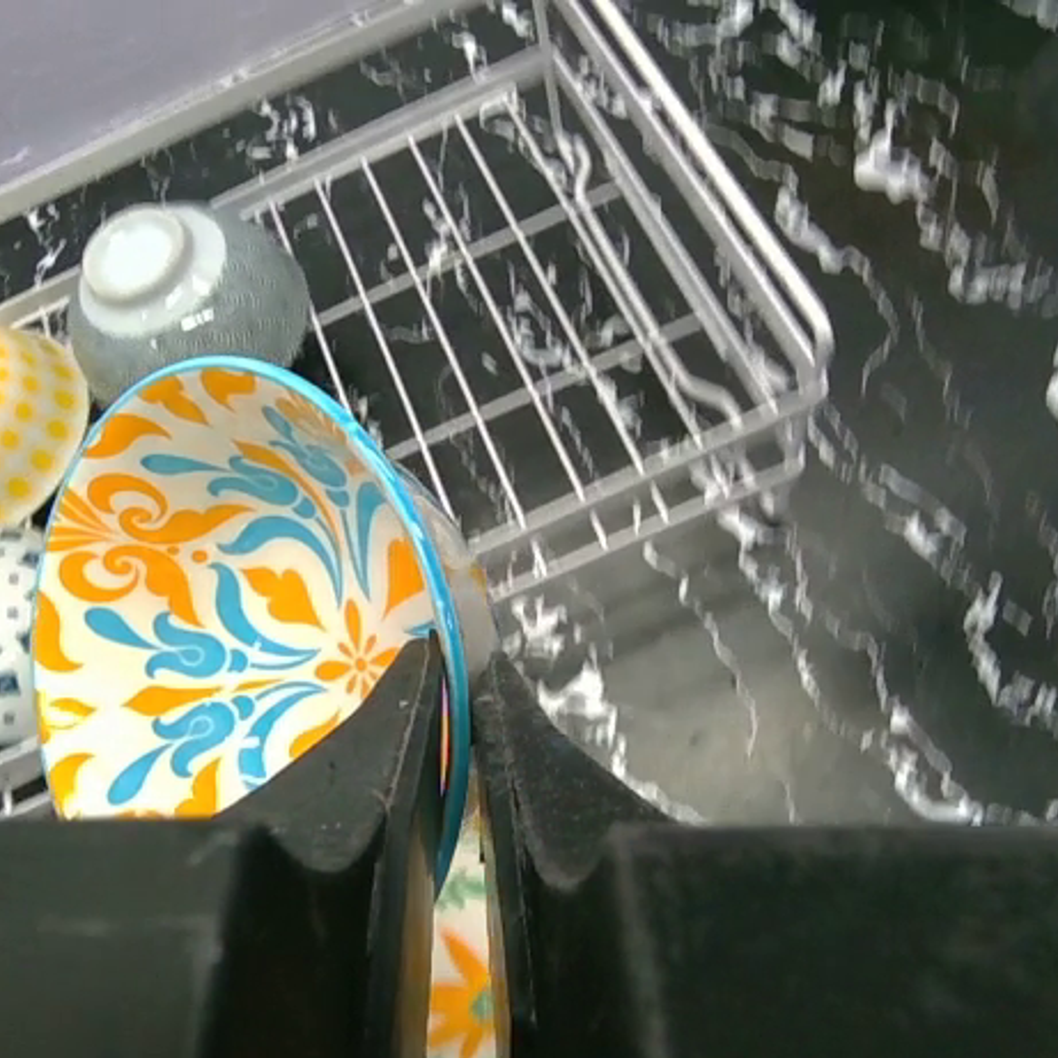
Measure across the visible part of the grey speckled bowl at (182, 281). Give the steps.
Actual size ~ 10.3 cm
Edges: (70, 317), (299, 267)
Size in the image = sqrt((299 - 70)**2 + (317 - 267)**2) = 234 px
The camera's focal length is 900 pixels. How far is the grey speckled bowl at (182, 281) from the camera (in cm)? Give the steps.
Depth = focal length * actual size / size in the image = 900 * 10.3 / 234 = 39.6 cm
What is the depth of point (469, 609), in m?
0.144
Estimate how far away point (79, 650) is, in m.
0.201
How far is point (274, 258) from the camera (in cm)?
40.6
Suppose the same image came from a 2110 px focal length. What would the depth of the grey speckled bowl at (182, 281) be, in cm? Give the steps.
Depth = focal length * actual size / size in the image = 2110 * 10.3 / 234 = 92.9 cm
